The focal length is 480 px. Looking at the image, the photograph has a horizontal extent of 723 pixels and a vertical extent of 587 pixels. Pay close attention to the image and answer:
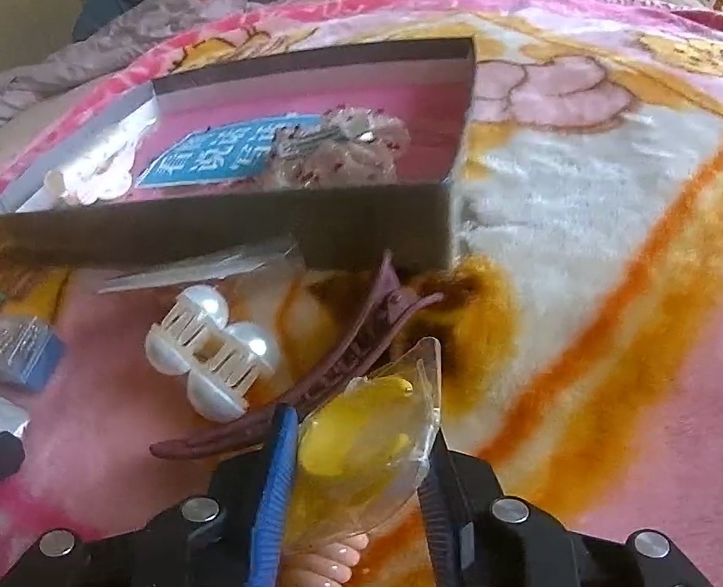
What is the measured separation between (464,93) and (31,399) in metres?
0.328

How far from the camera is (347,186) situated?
0.554 ft

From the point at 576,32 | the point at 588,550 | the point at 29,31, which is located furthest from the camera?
the point at 29,31

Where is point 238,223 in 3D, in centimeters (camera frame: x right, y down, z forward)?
(-5.0, -2.9, 19.1)

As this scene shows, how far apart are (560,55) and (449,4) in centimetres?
29.0

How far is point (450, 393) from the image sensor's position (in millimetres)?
155

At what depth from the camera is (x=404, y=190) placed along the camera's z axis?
165 millimetres

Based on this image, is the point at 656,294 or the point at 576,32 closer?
the point at 656,294

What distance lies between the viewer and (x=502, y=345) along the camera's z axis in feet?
0.530

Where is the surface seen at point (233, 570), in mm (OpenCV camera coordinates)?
(-20, 43, 64)

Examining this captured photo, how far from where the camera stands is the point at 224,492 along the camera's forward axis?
0.271 feet

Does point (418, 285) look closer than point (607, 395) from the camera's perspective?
No

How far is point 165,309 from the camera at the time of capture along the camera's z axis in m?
0.206

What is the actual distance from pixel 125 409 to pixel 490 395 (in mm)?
138

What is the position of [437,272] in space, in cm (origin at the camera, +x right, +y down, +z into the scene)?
(3.0, -0.9, 19.0)

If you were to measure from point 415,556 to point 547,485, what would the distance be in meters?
0.043

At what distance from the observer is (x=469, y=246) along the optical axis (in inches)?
7.90

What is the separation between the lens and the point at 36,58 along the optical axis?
1.994m

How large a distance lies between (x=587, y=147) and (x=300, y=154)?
0.530ft

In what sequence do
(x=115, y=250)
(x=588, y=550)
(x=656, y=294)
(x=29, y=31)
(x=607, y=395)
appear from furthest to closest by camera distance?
(x=29, y=31) → (x=115, y=250) → (x=656, y=294) → (x=607, y=395) → (x=588, y=550)

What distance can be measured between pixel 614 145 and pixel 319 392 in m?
0.221

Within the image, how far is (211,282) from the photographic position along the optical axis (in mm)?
168

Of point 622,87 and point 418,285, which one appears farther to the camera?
point 622,87
